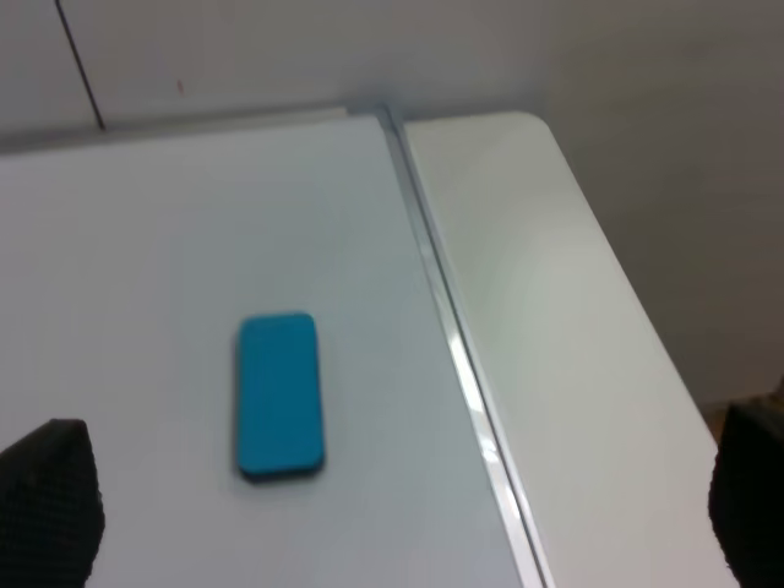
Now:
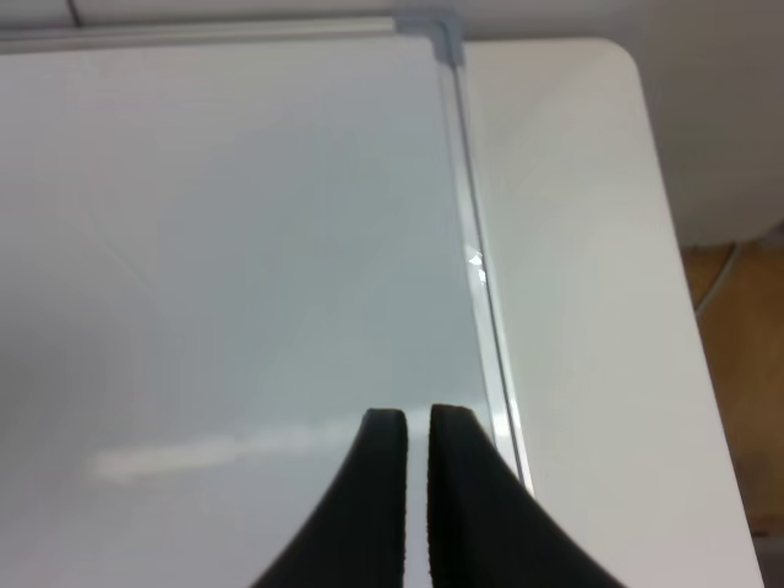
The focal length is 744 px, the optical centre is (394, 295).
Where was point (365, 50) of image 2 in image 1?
[327, 131]
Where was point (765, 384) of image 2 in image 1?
out of view
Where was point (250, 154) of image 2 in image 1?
[233, 198]
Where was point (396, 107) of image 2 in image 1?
[352, 163]
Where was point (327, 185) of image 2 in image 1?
[296, 213]
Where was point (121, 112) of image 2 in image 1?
[132, 179]
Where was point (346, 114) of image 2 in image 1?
[311, 170]
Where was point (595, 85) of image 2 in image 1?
[515, 141]
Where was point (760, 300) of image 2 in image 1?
out of view
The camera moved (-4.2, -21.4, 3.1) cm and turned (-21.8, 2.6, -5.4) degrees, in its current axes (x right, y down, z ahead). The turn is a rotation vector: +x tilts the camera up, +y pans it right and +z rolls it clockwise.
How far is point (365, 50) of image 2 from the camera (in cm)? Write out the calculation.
In image 1: (327, 131)
Lens distortion: small
Without the rotation = (327, 131) rotated by (21.8, -2.6, 5.4) degrees = (311, -222)
Shift in y = -222 − 50 = -272 px
Pixels from centre = -222 − 295 = -517 px
Depth = (focal length × move down − pixels from centre × move ahead) / shift = (744 × (-21.4) − (-517) × 3.1) / (-272) = (-15921.6 − (-1602.7)) / (-272) = -14318.9 / (-272) = 52.6 cm
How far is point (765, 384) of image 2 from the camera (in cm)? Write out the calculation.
In image 1: out of view, so can't triangulate
Estimated depth ≈ 129.8 cm
